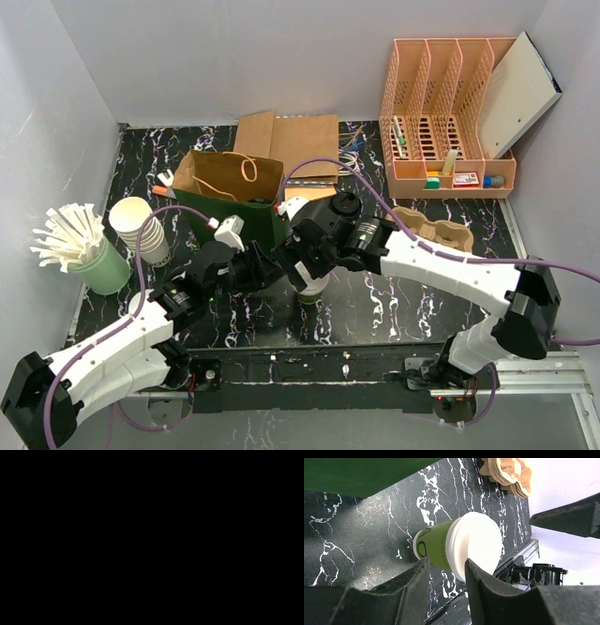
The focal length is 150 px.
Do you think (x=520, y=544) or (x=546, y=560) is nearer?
(x=520, y=544)

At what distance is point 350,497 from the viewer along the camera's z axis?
0.19 meters

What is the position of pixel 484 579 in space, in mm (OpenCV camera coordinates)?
(20, 22, 88)

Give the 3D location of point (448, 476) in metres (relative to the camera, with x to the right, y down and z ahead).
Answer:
(0.000, -0.138, 0.313)

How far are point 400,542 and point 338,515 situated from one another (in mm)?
87

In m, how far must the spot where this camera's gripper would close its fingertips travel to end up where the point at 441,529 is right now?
0.06

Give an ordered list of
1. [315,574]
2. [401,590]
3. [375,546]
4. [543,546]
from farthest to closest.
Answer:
[543,546]
[375,546]
[315,574]
[401,590]

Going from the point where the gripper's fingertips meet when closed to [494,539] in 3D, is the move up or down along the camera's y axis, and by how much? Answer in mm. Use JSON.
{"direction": "up", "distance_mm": 22}

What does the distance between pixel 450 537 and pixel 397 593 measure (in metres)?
0.12

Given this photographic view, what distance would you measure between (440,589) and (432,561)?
10.1 cm

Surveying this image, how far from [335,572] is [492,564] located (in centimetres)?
19.8

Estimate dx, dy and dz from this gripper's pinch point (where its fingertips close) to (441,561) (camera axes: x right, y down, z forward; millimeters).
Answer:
(-7, 6, 44)

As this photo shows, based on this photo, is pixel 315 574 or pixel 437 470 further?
pixel 437 470

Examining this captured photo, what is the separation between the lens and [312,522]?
0.549 ft

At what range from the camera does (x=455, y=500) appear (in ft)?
1.07

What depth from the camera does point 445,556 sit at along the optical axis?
181mm

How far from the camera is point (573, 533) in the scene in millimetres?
164

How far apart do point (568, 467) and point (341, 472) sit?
27.69 inches

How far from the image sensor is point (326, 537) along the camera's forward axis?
176 mm

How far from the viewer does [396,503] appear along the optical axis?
0.771 feet

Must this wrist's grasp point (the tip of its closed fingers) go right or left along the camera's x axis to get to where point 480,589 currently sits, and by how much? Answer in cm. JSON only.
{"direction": "right", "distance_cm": 1.8}

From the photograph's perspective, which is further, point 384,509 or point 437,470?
point 437,470

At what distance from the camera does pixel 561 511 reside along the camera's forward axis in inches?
5.82

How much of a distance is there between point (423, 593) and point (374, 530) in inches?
5.73

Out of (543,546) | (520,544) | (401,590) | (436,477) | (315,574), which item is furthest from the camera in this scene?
(543,546)

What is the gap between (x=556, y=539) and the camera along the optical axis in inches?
25.18

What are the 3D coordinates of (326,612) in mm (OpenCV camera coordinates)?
(-25, 14, 30)
